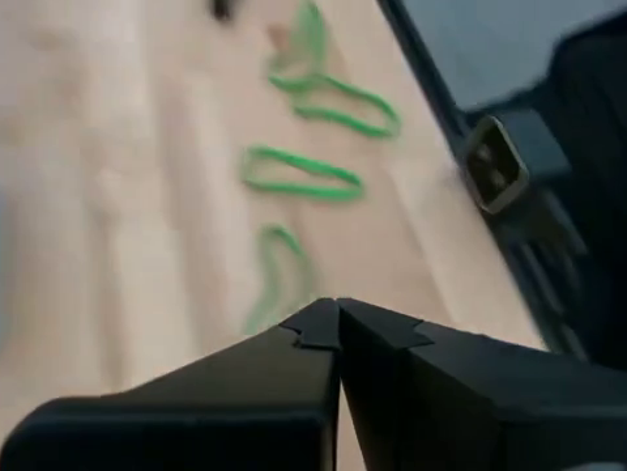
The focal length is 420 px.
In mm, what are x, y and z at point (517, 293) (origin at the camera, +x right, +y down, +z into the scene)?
(116, 33, 246)

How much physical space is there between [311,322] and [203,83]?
0.259 meters

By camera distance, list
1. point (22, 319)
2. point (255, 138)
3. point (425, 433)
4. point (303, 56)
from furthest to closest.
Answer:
point (303, 56), point (255, 138), point (22, 319), point (425, 433)

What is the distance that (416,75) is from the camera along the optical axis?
30.6 centimetres

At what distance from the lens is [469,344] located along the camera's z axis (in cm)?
6.6

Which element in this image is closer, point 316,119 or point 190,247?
point 190,247

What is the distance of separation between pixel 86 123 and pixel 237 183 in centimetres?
11.4

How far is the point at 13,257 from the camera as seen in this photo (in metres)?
0.239

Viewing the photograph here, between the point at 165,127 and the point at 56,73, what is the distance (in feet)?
0.315

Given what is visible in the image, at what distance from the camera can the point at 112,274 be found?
0.238 meters

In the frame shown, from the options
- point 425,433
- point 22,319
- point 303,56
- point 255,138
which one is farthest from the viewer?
point 303,56

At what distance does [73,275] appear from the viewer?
0.236 m

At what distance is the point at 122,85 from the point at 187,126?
6.1cm

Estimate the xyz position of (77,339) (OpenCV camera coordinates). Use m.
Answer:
(-0.129, 0.057, 0.223)

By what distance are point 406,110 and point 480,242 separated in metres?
0.103

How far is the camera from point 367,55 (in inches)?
12.23

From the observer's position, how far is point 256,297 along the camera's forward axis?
23.7 centimetres

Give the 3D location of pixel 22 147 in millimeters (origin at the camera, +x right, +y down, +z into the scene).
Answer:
(-192, -58, 268)

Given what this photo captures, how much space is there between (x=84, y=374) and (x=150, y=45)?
23.2 cm

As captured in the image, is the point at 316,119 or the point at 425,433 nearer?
the point at 425,433

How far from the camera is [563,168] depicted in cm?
22.5

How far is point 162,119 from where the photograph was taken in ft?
0.922

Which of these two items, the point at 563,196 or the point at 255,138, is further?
the point at 255,138
